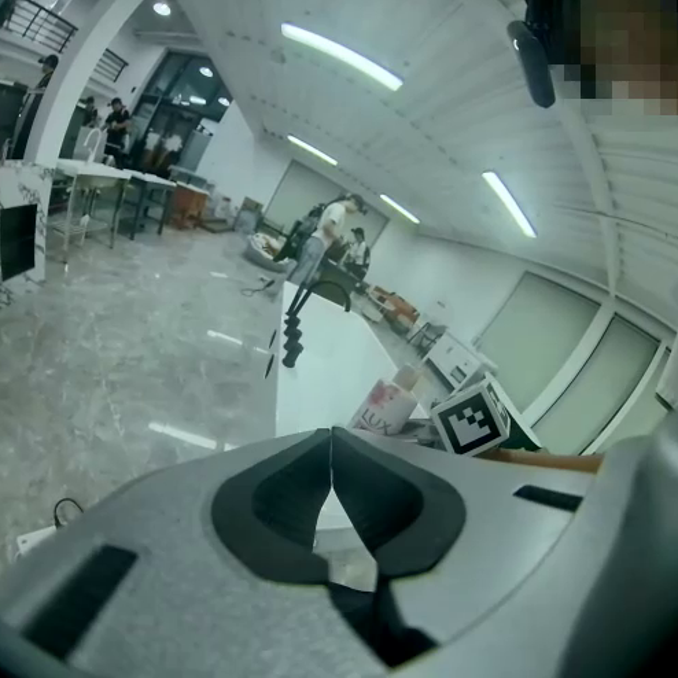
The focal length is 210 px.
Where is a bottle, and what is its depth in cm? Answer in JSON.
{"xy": [389, 405], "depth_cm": 26.3}
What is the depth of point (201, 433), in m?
0.856
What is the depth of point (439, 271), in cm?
454.7
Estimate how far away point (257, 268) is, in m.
3.289
